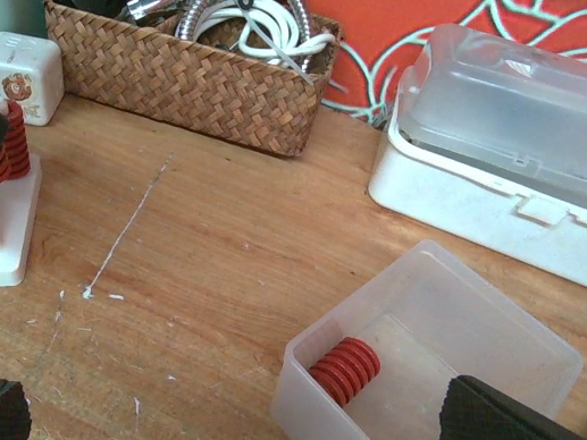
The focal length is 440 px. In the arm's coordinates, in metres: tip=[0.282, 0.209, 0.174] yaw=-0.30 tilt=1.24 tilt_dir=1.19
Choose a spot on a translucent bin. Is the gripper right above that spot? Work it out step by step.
Translucent bin: pixel (436, 323)
Spot straight below the gripper: below the picture
Error right in the picture: about 0.165 m
Error up in the picture: about 0.129 m
Picture right, in the arm's axes = (cos(yaw), sin(yaw)) = (cos(-0.30), sin(-0.30)) = (0.955, -0.296)
Picture up, in the arm's axes = (-sin(yaw), cos(yaw)) = (0.296, 0.955)
Move = error right * picture right + error up * picture up = 0.165 * (0.955, -0.296) + 0.129 * (0.296, 0.955) = (0.196, 0.074) m
Goal = tip + move = (0.282, 0.209) + (0.196, 0.074) = (0.478, 0.283) m
Length of the move = sqrt(0.196^2 + 0.074^2) = 0.210 m
Lined up (within 0.02 m)? 0.210 >= 0.02, so no
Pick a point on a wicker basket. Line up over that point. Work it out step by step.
Wicker basket: pixel (200, 87)
Spot straight below the gripper: below the picture
Error right in the picture: about -0.013 m
Error up in the picture: about 0.332 m
Picture right, in the arm's axes = (cos(yaw), sin(yaw)) = (cos(-0.30), sin(-0.30)) = (0.955, -0.296)
Picture up, in the arm's axes = (-sin(yaw), cos(yaw)) = (0.296, 0.955)
Move = error right * picture right + error up * picture up = -0.013 * (0.955, -0.296) + 0.332 * (0.296, 0.955) = (0.086, 0.321) m
Goal = tip + move = (0.282, 0.209) + (0.086, 0.321) = (0.368, 0.530) m
Length of the move = sqrt(0.086^2 + 0.321^2) = 0.332 m
Lined up already (within 0.02 m)? 0.332 >= 0.02, so no
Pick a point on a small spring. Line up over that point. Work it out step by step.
Small spring: pixel (15, 141)
Spot straight below the gripper: below the picture
Error right in the picture: about -0.137 m
Error up in the picture: about 0.224 m
Picture right, in the arm's axes = (cos(yaw), sin(yaw)) = (cos(-0.30), sin(-0.30)) = (0.955, -0.296)
Picture up, in the arm's axes = (-sin(yaw), cos(yaw)) = (0.296, 0.955)
Move = error right * picture right + error up * picture up = -0.137 * (0.955, -0.296) + 0.224 * (0.296, 0.955) = (-0.065, 0.254) m
Goal = tip + move = (0.282, 0.209) + (-0.065, 0.254) = (0.217, 0.463) m
Length of the move = sqrt((-0.065)^2 + 0.254^2) = 0.262 m
Lined up already (within 0.02 m)? 0.262 >= 0.02, so no
